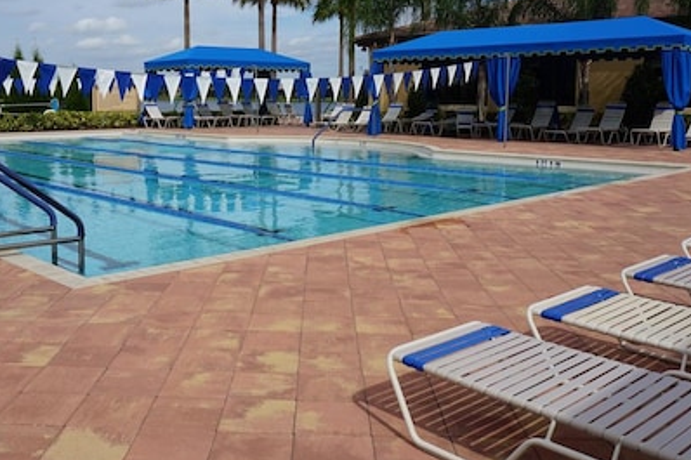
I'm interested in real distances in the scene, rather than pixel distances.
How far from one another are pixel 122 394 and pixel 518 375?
176 centimetres

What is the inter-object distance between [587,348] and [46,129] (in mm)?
23461

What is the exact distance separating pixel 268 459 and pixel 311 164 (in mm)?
12990

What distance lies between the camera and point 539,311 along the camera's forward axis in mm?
3567

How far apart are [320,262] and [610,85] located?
18.0 meters

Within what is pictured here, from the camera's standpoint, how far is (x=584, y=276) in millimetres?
5458

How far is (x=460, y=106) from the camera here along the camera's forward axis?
2446 cm

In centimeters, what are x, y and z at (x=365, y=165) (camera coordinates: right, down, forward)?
(42, -139, 1504)

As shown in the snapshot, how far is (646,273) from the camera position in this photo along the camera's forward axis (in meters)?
4.34

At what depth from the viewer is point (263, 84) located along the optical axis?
24935 millimetres

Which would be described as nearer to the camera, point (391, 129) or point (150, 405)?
point (150, 405)

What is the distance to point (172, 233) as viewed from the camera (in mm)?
8474

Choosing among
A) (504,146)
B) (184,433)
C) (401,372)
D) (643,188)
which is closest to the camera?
(184,433)

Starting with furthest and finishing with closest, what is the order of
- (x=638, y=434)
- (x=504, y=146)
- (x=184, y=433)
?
(x=504, y=146) → (x=184, y=433) → (x=638, y=434)

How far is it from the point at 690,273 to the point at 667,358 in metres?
0.67

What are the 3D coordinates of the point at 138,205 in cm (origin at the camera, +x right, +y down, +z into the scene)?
(-312, -36, 1025)

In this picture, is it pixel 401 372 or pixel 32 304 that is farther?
pixel 32 304

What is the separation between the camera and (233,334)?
4.03 metres

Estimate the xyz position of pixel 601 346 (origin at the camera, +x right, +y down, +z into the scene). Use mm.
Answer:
(1441, 652, 4148)

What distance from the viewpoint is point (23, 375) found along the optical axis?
3.38 m

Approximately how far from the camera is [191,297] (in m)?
4.67

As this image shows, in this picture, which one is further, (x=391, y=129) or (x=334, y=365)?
(x=391, y=129)

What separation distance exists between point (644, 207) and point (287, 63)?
19958 mm
